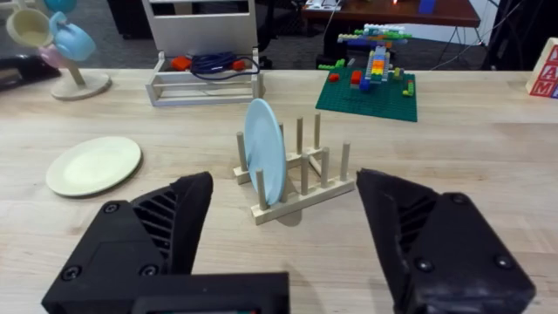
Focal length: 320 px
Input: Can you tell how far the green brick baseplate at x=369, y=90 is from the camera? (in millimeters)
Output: Looks like 562 millimeters.
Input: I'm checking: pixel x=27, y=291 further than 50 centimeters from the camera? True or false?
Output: False.
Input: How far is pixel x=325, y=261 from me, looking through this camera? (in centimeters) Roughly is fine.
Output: Looks like 32 centimeters.
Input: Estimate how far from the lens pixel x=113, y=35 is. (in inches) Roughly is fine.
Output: Looks like 122 inches.
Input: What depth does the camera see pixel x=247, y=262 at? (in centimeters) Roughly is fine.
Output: 32 centimeters, roughly.
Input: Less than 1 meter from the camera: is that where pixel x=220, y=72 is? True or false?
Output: True.
